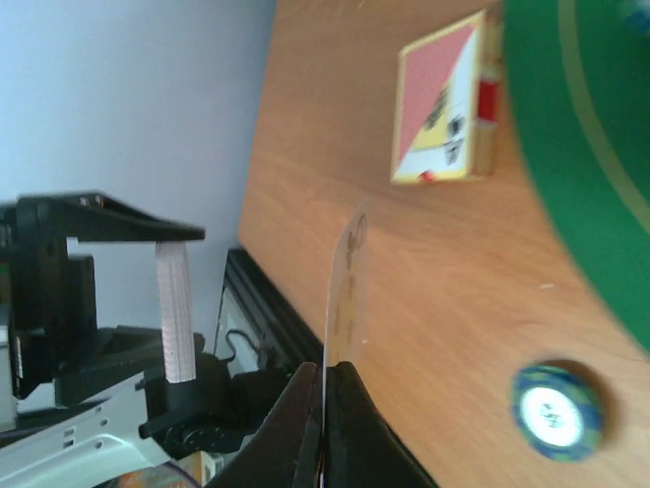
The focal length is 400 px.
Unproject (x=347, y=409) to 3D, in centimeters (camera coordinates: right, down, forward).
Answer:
(0.4, 2.7, 6.6)

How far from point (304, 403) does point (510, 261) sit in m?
0.186

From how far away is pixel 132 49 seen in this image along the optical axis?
0.505 m

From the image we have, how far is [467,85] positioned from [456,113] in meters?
0.016

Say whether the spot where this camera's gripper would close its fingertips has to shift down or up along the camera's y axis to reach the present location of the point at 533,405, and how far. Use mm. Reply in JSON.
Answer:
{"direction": "down", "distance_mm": 45}

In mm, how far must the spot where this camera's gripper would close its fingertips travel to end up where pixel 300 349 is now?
348

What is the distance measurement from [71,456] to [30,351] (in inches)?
7.18

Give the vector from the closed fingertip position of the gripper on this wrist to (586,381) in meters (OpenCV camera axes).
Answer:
(0.121, 0.031, 0.089)

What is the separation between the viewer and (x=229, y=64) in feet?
1.841

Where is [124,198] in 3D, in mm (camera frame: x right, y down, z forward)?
(-291, -65, 573)

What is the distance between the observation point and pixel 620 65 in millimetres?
174

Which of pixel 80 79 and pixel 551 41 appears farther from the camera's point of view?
pixel 80 79

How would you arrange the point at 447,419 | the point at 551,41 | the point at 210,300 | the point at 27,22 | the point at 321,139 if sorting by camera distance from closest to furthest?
the point at 551,41, the point at 447,419, the point at 321,139, the point at 27,22, the point at 210,300

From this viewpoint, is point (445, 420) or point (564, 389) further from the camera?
point (445, 420)

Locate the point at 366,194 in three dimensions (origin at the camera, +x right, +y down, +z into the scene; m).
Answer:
(0.034, -0.041, 0.337)

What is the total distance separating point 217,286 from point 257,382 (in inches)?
12.50

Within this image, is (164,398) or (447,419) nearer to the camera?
(447,419)

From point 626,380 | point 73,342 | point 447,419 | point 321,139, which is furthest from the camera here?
point 321,139

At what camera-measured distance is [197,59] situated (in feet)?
1.778

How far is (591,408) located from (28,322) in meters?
0.267

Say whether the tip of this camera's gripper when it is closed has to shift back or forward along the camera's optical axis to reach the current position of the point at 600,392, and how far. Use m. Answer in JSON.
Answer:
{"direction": "forward", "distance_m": 0.083}

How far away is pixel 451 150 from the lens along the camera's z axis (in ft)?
0.760

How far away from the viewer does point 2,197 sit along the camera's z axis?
50.8 centimetres

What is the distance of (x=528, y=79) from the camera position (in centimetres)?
21.1

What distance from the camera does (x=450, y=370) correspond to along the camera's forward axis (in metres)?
0.254

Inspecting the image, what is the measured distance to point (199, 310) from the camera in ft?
2.292

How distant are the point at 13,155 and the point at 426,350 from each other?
0.545 meters
